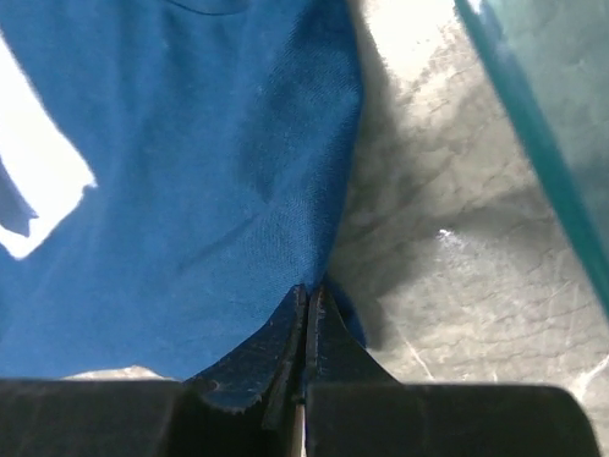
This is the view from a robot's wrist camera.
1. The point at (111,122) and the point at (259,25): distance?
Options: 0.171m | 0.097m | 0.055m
0.097m
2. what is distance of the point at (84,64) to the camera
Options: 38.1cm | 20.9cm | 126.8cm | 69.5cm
20.9cm
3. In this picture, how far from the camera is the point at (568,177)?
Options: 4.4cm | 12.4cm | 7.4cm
12.4cm
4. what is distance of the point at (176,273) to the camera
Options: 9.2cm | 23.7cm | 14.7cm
23.7cm
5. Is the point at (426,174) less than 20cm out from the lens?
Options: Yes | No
Yes
